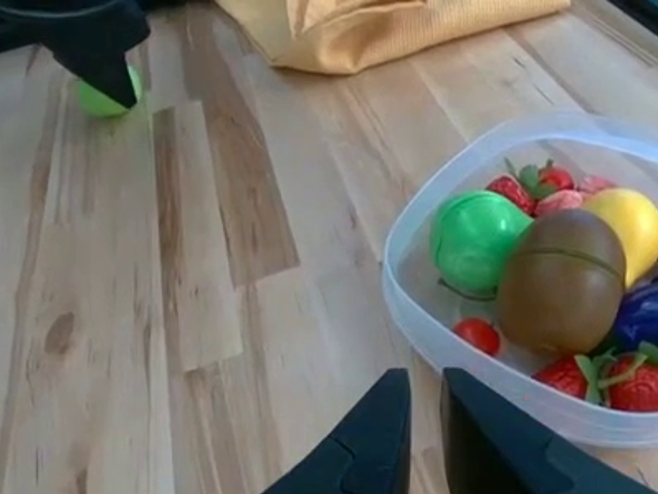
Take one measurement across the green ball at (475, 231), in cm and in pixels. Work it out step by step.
True size ≈ 5.1 cm
Edge pixels: (448, 286), (495, 193)
Size in the image = √((495 - 448)² + (286 - 193)²) = 104 px
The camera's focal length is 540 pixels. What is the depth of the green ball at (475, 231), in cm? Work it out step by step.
Distance from the camera = focal length × true size / size in the image = 540 × 5.1 / 104 = 26.5 cm
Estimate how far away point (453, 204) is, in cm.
27.0
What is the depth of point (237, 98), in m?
0.463
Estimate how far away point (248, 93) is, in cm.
46.6
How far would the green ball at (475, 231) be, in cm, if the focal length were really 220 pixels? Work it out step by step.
Distance from the camera = focal length × true size / size in the image = 220 × 5.1 / 104 = 10.8 cm
